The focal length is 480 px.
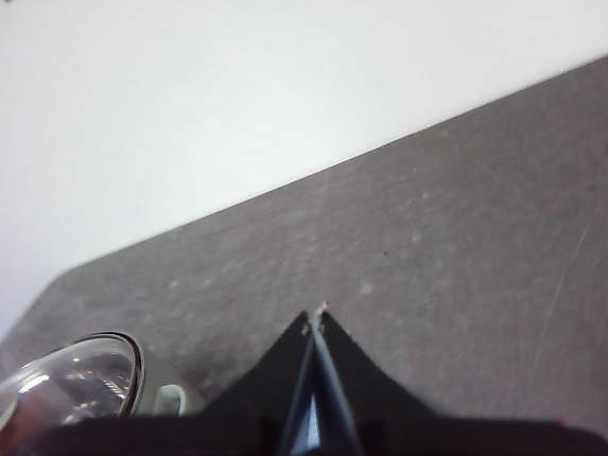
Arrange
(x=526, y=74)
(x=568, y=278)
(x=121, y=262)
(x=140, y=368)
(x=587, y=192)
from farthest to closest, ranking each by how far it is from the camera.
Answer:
(x=121, y=262) → (x=526, y=74) → (x=587, y=192) → (x=568, y=278) → (x=140, y=368)

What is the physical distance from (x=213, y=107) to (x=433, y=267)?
0.490 m

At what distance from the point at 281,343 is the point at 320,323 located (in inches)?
0.89

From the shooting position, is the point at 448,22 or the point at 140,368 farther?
the point at 448,22

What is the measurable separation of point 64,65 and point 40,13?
0.271ft

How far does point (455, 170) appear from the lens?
632 mm

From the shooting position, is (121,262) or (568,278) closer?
(568,278)

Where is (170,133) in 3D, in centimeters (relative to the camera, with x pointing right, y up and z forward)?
(-23.8, 16.9, 86.0)

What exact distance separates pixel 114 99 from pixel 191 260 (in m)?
0.308

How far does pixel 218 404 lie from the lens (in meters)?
0.082

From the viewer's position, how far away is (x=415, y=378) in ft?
1.367

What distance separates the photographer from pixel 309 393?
11.3 cm

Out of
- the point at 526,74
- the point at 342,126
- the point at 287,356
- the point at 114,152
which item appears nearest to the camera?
the point at 287,356

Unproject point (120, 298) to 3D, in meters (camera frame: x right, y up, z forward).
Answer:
(-0.320, -0.123, 0.844)

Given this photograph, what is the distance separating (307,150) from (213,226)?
0.225 meters

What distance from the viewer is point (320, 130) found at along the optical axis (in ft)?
2.667

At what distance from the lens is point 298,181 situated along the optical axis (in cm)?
85.7

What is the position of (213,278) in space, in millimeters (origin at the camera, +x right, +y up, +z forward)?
(-138, -77, 733)

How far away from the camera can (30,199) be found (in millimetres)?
997

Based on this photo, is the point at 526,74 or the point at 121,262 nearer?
the point at 526,74

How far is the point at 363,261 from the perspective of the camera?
1.909 ft

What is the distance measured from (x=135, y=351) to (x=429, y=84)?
0.573m

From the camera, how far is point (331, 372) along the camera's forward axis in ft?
0.308
